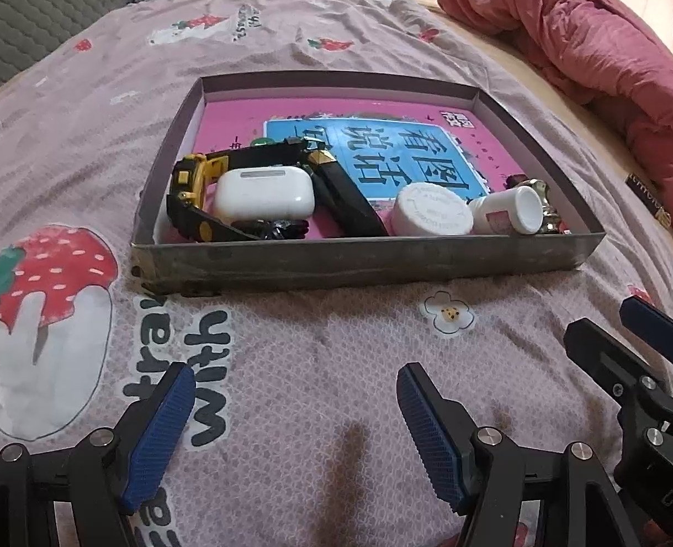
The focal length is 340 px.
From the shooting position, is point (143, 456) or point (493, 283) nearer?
point (143, 456)

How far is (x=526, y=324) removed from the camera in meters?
0.19

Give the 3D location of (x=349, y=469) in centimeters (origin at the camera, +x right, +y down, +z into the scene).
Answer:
(0.7, 8.5, 13.2)

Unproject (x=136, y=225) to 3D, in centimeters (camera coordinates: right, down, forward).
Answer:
(-10.0, -2.5, 14.9)

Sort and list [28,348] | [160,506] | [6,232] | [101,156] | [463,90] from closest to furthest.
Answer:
[160,506] → [28,348] → [6,232] → [101,156] → [463,90]

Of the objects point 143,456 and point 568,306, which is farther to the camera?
point 568,306

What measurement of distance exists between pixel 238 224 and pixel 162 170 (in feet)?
0.23

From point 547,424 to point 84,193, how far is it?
341 mm

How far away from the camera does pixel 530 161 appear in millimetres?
265

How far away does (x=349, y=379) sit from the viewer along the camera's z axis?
0.518ft

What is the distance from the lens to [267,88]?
11.63 inches

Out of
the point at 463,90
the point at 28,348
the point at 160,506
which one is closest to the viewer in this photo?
the point at 160,506

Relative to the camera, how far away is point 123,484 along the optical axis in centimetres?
5.5

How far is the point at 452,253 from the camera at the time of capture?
176 millimetres

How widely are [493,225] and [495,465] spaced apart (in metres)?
0.15

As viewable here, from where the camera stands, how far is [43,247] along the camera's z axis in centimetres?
16.4

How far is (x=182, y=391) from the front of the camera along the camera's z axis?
102 millimetres

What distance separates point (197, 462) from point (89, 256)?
0.14m

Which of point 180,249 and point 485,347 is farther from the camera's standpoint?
point 485,347

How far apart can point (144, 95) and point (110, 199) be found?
0.584 feet

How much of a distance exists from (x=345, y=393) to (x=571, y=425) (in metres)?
0.14

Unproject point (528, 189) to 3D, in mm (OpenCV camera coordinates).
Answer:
(110, -47, 168)

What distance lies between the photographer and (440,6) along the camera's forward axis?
0.85m
